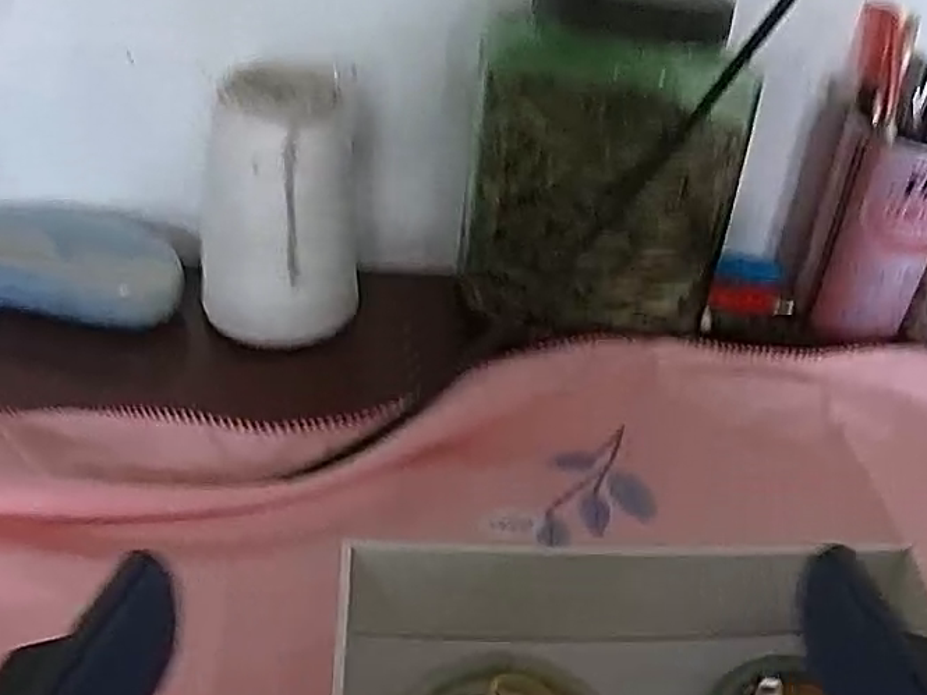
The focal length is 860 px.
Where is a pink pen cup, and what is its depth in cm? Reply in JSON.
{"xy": [884, 202], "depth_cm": 38.6}
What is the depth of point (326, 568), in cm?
27.8
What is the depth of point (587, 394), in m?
0.350
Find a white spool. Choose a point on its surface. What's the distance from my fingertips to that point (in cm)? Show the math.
Where the fingertips would meet: pixel (489, 550), depth ≈ 13.1 cm
White spool: pixel (280, 202), depth ≈ 34.4 cm
Forward = object depth - fingertip depth = 34.4 - 13.1 = 21.3 cm
Right of the fingertips ≈ -8.6 cm
Down from the fingertips ≈ -8.6 cm
Straight-line distance = sqrt(forward^2 + right^2 + down^2) = sqrt(21.3^2 + (-8.6)^2 + (-8.6)^2) = 24.5 cm
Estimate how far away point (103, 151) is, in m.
0.393
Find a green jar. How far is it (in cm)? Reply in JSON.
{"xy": [608, 158], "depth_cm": 33.5}
